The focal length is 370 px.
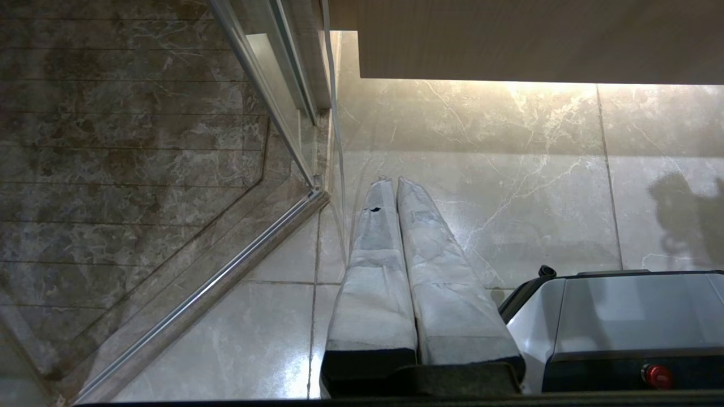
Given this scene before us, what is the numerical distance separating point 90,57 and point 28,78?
109mm

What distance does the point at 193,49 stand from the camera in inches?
26.33

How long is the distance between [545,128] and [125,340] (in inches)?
28.83

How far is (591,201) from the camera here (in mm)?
578

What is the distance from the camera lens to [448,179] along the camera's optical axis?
601mm

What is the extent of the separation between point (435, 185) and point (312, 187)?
200 mm

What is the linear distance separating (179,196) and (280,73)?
0.295 m

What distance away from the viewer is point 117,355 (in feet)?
1.732

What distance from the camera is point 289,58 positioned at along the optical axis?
1.440 ft

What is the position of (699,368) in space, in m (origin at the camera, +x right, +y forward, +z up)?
(0.325, 0.341, -0.154)

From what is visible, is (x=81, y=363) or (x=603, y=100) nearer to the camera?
(x=81, y=363)

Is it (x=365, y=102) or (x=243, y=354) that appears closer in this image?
(x=243, y=354)

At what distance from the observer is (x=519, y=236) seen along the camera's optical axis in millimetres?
571

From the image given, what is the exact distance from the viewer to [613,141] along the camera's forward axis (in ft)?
1.966

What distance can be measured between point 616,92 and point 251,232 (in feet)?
2.143

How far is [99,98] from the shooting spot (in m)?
0.643

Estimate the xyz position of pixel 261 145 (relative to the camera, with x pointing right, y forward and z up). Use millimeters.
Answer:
(-160, 625, 103)

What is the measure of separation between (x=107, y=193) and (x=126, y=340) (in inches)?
9.24

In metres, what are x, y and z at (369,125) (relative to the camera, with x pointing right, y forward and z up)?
(0.022, 0.634, 0.139)

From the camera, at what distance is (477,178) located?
598 mm

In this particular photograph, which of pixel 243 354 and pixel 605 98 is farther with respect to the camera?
pixel 605 98
